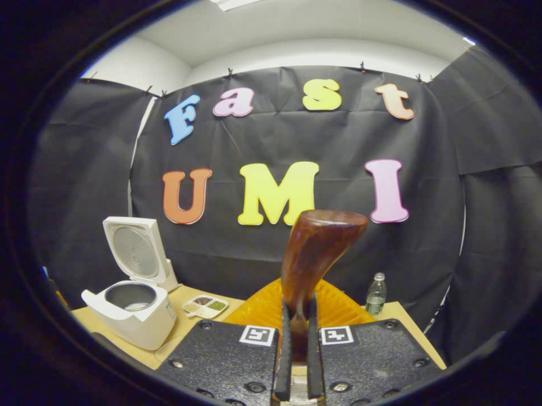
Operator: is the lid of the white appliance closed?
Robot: no, its lid is standing open.
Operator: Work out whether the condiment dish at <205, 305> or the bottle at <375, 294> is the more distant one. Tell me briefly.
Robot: The condiment dish, it's more distant.
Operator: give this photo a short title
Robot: gripper at work under colorful letters
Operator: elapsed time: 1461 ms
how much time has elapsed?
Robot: 1461 ms have elapsed.
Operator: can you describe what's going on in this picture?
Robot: a gripper with two dark jaws is holding a glossy brown wooden-looking object above a light wood table. on the table there's a white rice cooker with its lid open, a small sectioned dish, something orange-yellow and a clear bottle. behind it all, black fabric is hung up with colorful letters spelling "fast umi".
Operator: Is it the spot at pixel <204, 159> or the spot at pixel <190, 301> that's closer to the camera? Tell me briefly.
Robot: The spot at pixel <190, 301>, it seems.
